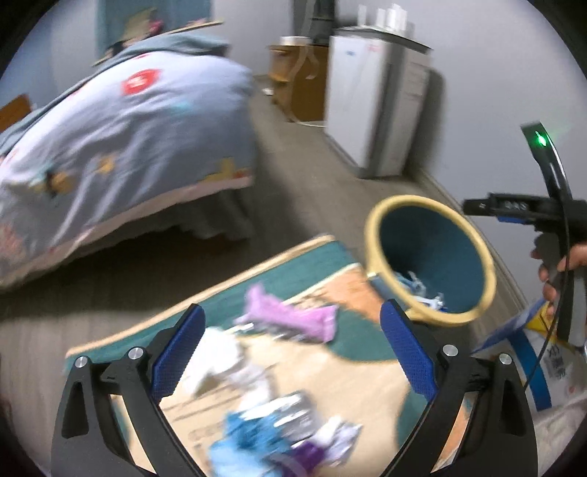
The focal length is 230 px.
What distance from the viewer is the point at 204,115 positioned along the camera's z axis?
28.6 cm

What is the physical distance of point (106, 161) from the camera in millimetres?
286

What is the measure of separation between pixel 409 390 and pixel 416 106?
88.7 cm

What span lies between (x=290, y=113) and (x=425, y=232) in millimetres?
1112

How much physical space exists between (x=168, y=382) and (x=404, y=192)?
959mm

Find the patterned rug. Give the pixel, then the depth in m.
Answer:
(312, 272), 0.320 m

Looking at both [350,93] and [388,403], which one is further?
[350,93]

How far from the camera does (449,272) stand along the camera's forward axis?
0.410m

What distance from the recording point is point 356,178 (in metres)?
0.876

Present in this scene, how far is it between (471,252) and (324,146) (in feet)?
2.912

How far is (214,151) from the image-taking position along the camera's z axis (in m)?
0.314

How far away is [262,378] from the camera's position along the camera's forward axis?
0.705 ft

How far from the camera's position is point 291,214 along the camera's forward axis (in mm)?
733

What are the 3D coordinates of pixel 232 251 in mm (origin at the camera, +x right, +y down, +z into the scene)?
(-175, 27, 630)

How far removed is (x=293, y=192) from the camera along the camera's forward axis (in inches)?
31.78

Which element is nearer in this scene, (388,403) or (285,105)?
(388,403)

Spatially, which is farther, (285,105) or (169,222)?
(285,105)

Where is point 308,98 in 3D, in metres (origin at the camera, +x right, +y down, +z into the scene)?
(0.089, -0.844, 1.128)
